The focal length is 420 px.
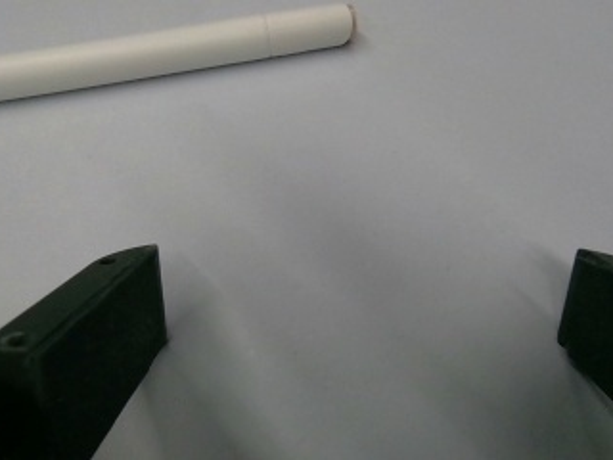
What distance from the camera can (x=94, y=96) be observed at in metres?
0.127

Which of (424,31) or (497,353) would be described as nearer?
(497,353)

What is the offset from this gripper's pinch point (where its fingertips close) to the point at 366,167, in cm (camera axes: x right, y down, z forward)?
(0.4, -2.3, 0.1)

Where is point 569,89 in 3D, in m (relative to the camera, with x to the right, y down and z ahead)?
(0.081, -0.043, 0.124)

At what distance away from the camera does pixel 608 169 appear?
111 mm

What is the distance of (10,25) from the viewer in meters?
0.143

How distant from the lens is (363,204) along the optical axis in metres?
0.108

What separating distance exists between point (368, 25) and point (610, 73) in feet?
0.254

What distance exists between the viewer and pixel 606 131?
116mm

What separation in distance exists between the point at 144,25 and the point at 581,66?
0.143 metres

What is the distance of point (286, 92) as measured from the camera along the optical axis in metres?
0.126

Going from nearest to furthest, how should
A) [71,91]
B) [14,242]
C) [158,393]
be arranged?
[158,393], [14,242], [71,91]

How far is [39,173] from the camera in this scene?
115 millimetres

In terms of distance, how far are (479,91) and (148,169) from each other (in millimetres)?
100

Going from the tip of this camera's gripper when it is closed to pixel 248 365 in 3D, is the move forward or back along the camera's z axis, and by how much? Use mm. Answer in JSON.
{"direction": "back", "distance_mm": 21}

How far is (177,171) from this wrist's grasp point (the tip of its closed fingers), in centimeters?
5.2

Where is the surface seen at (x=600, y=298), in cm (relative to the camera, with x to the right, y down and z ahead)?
(5.1, 1.2, 7.0)

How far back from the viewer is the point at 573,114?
0.119m

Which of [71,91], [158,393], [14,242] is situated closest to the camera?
[158,393]

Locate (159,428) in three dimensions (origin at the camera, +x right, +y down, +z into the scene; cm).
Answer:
(-2.9, 4.0, 8.4)

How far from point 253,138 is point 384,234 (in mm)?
46

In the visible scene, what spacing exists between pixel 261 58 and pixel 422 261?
3.15 inches

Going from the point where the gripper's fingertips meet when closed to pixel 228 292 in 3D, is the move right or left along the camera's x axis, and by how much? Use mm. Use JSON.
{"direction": "left", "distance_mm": 30}

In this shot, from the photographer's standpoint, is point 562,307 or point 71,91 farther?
point 71,91

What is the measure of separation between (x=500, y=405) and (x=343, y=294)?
0.040 m

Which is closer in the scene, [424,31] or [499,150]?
[499,150]

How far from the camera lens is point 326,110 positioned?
0.401 feet
